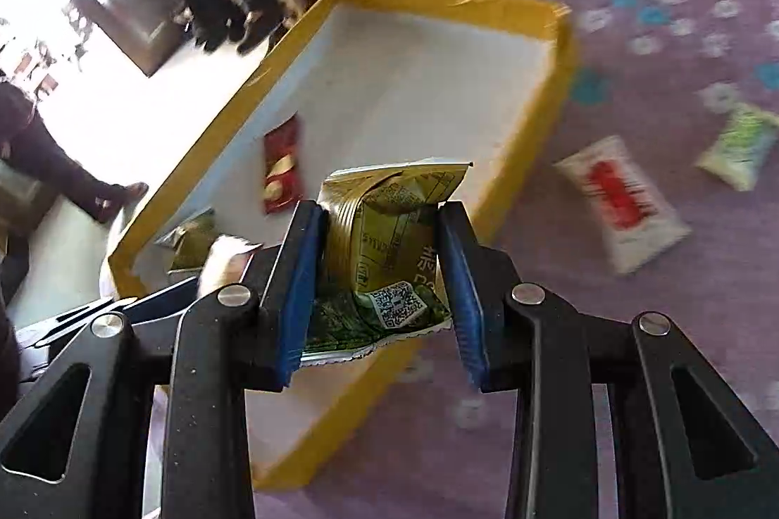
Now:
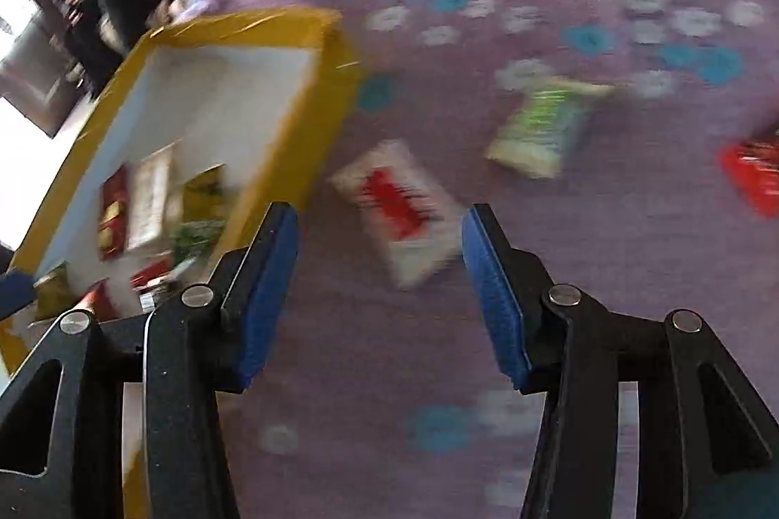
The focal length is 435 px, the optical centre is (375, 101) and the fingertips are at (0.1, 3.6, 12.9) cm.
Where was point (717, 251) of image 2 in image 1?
out of view
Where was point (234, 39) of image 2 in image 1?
[438, 12]
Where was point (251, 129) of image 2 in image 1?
[459, 104]
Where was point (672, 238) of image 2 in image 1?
out of view
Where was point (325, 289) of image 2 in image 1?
[543, 268]
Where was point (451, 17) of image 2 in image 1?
[654, 31]
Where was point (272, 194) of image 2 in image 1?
[510, 172]
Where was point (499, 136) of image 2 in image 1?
[710, 148]
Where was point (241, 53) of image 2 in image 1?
[441, 26]
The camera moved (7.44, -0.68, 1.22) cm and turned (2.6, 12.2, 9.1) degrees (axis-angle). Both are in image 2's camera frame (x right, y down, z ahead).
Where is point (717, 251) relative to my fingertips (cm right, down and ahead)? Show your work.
Same point in image 1: out of view, so can't triangulate
Estimated depth ≈ 12.4 cm
Right of the camera ≈ 13.5 cm
Down from the camera ≈ 5.9 cm
From the fingertips = (right, down, depth) − fingertips = (13.5, 5.9, 12.4) − (0.1, 3.6, 12.9) = (13.4, 2.3, -0.5) cm
Between the fingers? no
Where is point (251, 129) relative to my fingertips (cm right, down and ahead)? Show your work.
Same point in image 1: (459, 104)
Lens distortion: small
With the camera's turn undone = (459, 104) rotated by (-2.6, -12.2, -9.1) degrees = (367, 118)
Parallax in x = 367 − 251 = 116 px
Pixels from centre = 367 − 375 = -8 px
Depth = (focal length × move right − pixels from centre × move ahead) / parallax = (435 × 7.44 − (-8) × 1.22) / 116 = (3236.4 − (-9.76)) / 116 = 3246.16 / 116 = 28.0 cm
Right of the camera ≈ -8.2 cm
Down from the camera ≈ 1.9 cm
From the fingertips = (right, down, depth) − fingertips = (-8.2, 1.9, 28.0) − (0.1, 3.6, 12.9) = (-8.3, -1.7, 15.1) cm
Between the fingers? no
